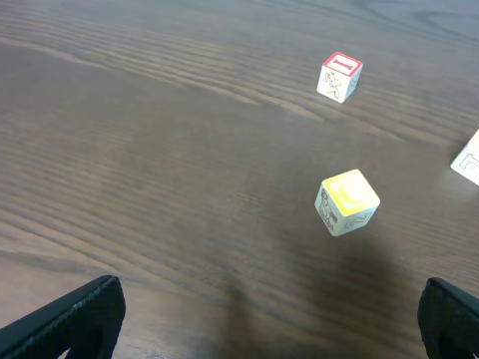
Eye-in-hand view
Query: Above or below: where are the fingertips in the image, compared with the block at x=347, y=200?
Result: Below
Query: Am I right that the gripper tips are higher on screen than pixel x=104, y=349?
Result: Yes
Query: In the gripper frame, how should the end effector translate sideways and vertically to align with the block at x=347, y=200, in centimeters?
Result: Right 5.1 centimeters, down 3.3 centimeters
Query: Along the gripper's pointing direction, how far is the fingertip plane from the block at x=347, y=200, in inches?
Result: 4.4 inches
